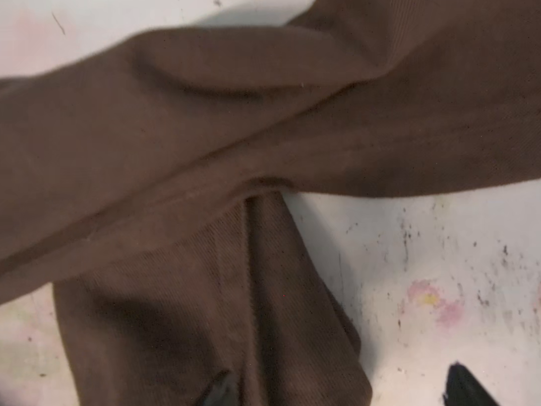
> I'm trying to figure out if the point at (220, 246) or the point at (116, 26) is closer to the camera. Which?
the point at (220, 246)
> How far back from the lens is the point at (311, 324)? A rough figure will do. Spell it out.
one hundred fifty-six millimetres
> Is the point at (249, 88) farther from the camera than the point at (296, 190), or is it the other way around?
the point at (296, 190)
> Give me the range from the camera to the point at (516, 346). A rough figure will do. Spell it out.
one hundred thirty-eight millimetres
